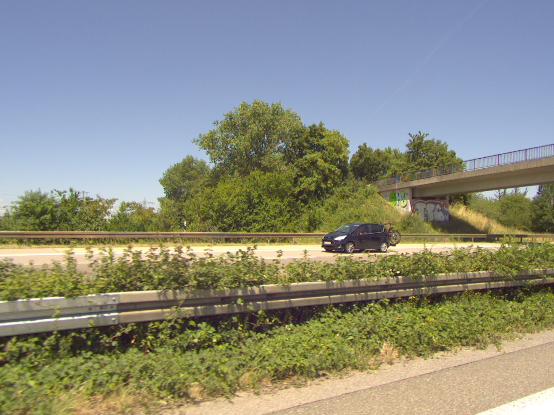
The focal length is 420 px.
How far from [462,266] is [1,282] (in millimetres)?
6592

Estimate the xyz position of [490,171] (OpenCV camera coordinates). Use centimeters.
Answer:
(1918, -308, 3961)

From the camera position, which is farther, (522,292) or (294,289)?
(522,292)

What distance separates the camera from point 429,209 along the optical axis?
161 ft

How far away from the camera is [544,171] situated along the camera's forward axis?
3624 cm

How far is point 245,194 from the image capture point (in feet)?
99.4

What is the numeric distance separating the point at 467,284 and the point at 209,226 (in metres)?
21.9

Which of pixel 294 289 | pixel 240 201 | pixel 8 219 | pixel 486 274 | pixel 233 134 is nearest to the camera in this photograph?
pixel 294 289

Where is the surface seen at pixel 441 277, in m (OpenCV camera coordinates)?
(2.66, 1.09, 7.02)

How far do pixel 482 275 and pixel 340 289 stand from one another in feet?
11.0

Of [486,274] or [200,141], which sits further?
[200,141]

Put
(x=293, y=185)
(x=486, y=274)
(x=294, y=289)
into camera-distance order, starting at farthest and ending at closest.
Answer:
(x=293, y=185)
(x=486, y=274)
(x=294, y=289)

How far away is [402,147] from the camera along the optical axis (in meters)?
65.3

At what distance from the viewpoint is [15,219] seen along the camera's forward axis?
21.0 m

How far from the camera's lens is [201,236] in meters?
27.1

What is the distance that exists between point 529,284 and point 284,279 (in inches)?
236

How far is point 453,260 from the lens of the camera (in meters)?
7.49

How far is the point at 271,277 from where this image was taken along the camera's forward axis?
4.95m

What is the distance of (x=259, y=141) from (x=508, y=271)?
4702 cm

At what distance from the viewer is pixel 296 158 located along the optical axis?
52666mm

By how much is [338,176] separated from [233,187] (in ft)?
85.1

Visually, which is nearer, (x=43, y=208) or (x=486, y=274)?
(x=486, y=274)

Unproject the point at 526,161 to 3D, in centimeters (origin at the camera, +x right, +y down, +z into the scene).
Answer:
(1934, -344, 3439)
